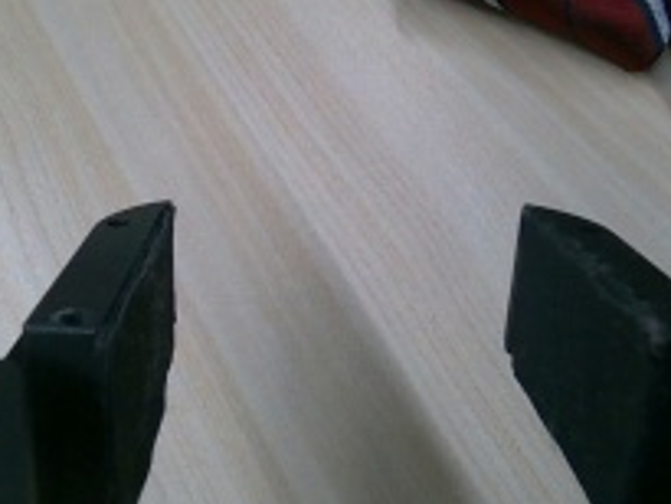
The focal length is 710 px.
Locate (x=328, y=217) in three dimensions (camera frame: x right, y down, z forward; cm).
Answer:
(-0.2, -0.8, 16.4)

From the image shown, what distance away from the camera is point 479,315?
15.5 centimetres

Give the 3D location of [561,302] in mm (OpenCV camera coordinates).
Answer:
(27, 6, 90)

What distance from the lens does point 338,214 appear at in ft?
0.54

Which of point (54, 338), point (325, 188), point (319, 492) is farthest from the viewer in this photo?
point (325, 188)

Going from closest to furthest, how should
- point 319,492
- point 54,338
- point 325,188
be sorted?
point 54,338, point 319,492, point 325,188

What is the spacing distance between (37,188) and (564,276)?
0.13 m

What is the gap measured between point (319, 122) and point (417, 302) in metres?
0.05

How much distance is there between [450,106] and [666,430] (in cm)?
11.2

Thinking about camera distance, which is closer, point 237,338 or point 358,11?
point 237,338

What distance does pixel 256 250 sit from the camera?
162mm

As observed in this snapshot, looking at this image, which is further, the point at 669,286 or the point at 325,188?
the point at 325,188

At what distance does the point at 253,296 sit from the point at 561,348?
0.08m

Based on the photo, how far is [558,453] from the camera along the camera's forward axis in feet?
0.48

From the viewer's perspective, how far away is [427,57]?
0.584ft

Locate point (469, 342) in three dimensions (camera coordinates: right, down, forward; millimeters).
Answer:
(28, 19, 153)

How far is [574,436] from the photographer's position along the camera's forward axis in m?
0.09

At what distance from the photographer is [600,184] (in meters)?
0.17

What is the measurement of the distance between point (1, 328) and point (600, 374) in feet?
0.42

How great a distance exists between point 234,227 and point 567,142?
8.0 centimetres

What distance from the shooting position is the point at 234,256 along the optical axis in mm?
162

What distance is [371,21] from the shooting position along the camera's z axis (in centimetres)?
18.2
